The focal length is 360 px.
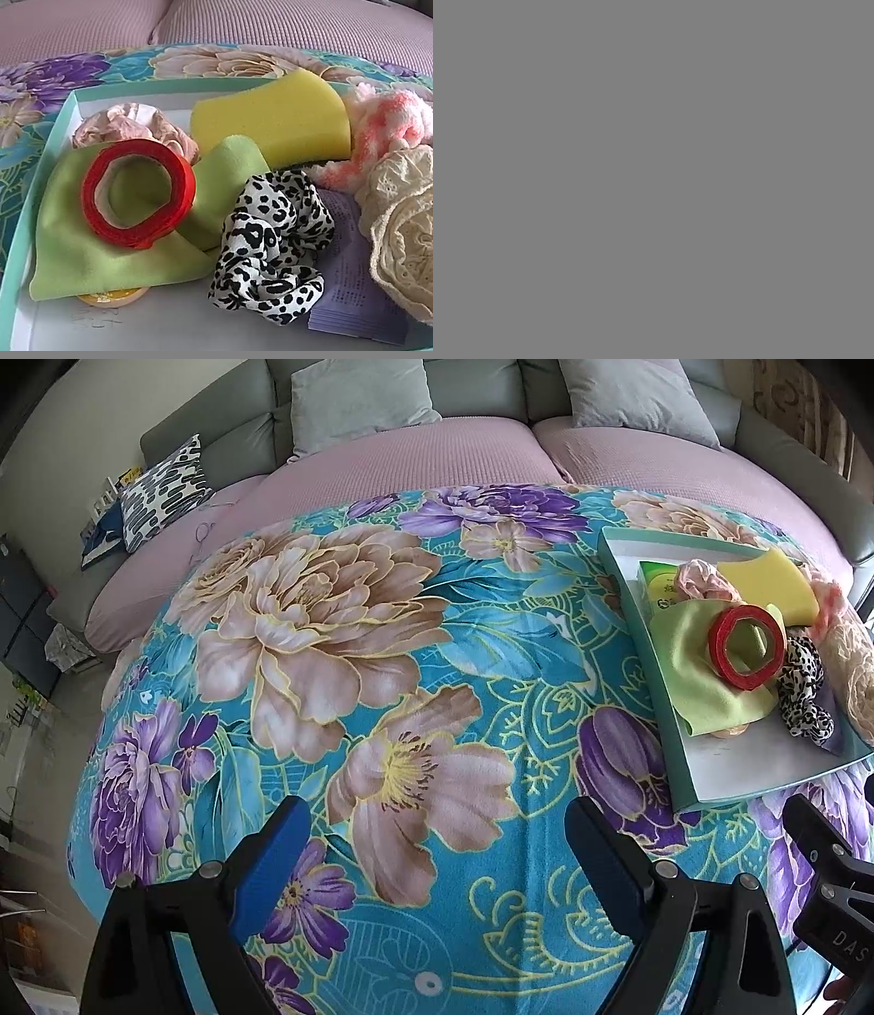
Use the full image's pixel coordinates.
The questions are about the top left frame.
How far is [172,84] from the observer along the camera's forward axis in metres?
0.286

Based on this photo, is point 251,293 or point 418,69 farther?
point 418,69

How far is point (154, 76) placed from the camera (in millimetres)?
353

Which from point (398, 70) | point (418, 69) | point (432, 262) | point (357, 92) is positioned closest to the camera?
point (432, 262)

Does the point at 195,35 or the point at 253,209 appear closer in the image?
the point at 253,209

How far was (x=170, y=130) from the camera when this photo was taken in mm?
209

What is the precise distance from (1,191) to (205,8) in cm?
46.6

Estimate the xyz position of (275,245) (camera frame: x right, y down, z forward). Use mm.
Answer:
(27, 31, 159)

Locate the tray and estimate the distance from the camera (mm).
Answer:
[15, 274], 160 mm

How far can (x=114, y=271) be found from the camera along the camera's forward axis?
0.533 ft

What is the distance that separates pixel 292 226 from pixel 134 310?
0.090 meters

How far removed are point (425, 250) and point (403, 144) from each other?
0.230ft

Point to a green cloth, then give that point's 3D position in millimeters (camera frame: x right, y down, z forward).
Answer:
(85, 257), at (-65, 38, 165)

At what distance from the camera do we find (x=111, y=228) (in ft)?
0.553

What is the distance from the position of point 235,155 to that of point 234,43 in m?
0.331

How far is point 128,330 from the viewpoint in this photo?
16.1 cm

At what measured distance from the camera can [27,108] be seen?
320mm

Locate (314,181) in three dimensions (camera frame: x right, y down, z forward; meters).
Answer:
(0.058, 0.002, 0.207)

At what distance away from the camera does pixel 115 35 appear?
507mm
